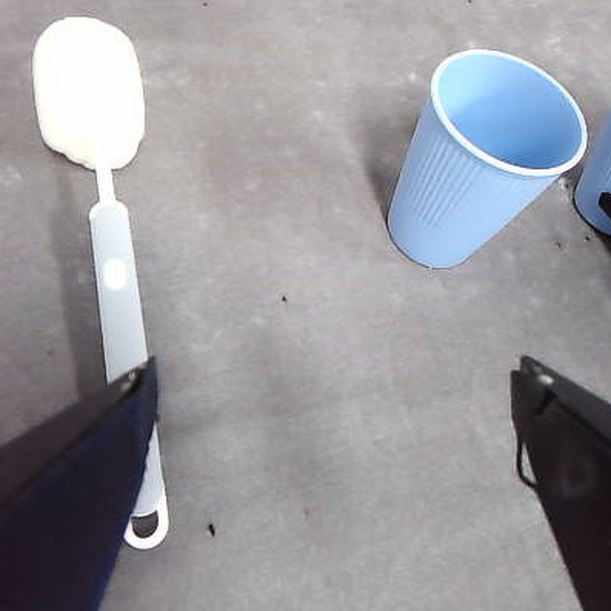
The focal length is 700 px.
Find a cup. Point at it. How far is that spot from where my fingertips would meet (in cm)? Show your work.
Where the fingertips would meet: pixel (336, 383), depth ≈ 13.3 cm
Cup: pixel (500, 130), depth ≈ 39.6 cm
Forward = object depth - fingertip depth = 39.6 - 13.3 = 26.3 cm
Right of the fingertips ≈ 9.3 cm
Down from the fingertips ≈ -9.1 cm
Total distance = √(forward² + right² + down²) = √(26.3² + 9.3² + (-9.1)²) = 29.3 cm
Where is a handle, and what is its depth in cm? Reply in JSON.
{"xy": [120, 314], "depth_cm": 32.7}
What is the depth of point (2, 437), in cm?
30.1
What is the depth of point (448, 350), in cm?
38.7
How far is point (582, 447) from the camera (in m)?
0.103
